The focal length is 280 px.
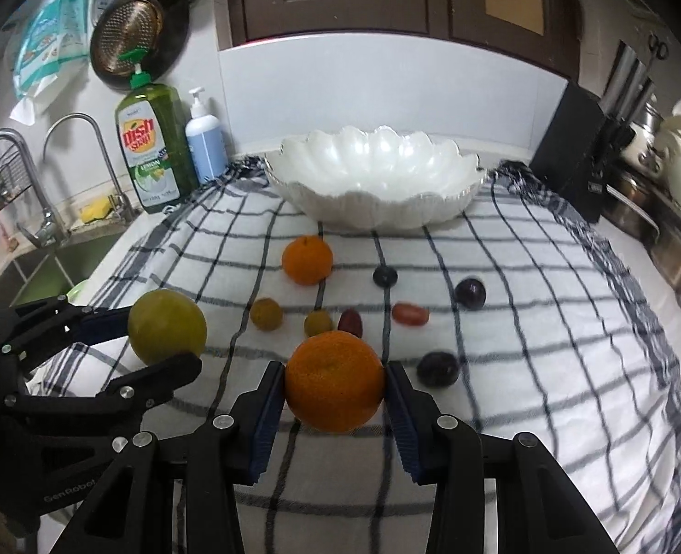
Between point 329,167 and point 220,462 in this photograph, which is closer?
point 220,462

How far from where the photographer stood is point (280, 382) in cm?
10.5

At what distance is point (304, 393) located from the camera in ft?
0.335

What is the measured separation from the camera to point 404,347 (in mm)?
205

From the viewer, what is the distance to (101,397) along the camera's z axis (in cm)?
7.7

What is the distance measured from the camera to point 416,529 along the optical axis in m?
0.108

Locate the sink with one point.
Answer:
(49, 270)

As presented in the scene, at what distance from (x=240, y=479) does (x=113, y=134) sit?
2.201 ft

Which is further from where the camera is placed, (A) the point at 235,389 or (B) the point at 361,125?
(B) the point at 361,125

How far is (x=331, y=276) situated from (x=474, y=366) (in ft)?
0.493

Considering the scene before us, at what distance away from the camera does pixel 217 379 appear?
0.188 meters

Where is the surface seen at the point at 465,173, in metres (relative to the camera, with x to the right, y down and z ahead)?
(0.171, -0.142, 0.345)

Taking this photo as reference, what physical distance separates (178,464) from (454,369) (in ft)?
0.539

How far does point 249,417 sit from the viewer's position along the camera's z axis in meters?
0.079

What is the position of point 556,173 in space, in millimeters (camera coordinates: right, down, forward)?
(386, -191, 374)

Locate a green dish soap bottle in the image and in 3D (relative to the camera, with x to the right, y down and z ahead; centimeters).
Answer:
[153, 148], at (-29.0, -20.7, 34.1)

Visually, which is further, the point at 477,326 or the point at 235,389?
the point at 477,326

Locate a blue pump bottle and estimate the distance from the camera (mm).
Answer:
[206, 141], 386 mm

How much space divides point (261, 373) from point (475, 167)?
35.0cm

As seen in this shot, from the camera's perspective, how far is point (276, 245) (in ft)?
1.020

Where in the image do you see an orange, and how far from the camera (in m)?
[335,383], 0.101 m
